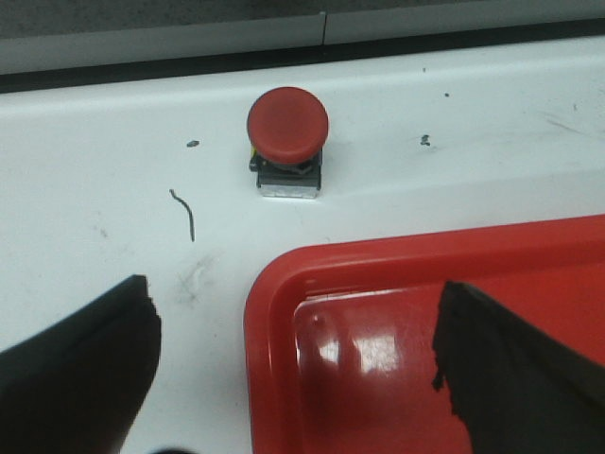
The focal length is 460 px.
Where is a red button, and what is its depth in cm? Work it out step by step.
Location: (286, 118)
Edges: (248, 125), (327, 125)
Size in pixels = 327 − 248 = 79 px
Real size ≈ 3.7 cm
Depth = focal length × real size / size in pixels = 460 × 3.7 / 79 = 21.5 cm
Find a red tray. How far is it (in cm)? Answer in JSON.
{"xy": [341, 316], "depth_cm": 26.1}
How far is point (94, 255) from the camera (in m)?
0.27
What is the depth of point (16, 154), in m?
0.29
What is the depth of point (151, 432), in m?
0.24
